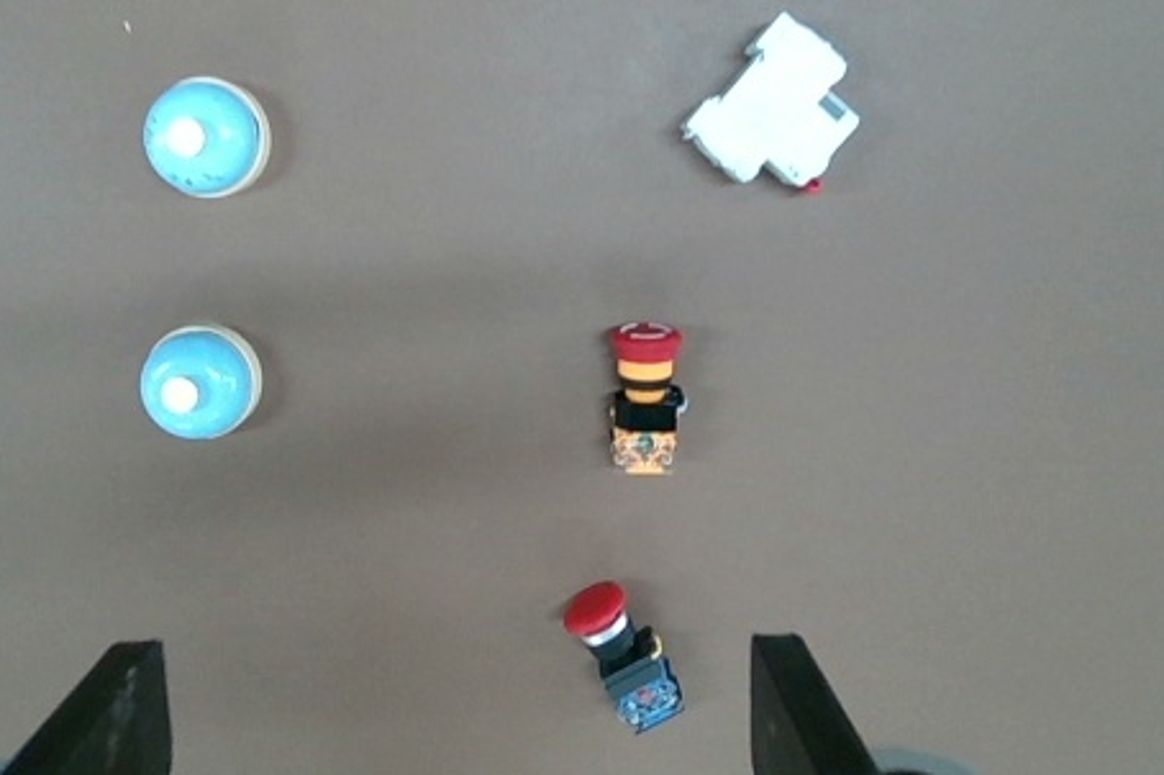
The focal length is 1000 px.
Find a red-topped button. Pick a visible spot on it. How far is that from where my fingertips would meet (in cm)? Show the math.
Where the fingertips would meet: at (458, 655), depth ~ 16.4 cm
Red-topped button: at (601, 604), depth ~ 55.3 cm
Ahead = object depth - fingertip depth = 55.3 - 16.4 = 38.9 cm
Right of the fingertips ~ 5.4 cm
Down from the fingertips ~ 11.3 cm
Distance = sqrt(ahead**2 + right**2 + down**2) = sqrt(38.9**2 + 5.4**2 + 11.3**2) = 40.9 cm
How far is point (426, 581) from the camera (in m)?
0.58
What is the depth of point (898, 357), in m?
0.55
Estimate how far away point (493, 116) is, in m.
0.54
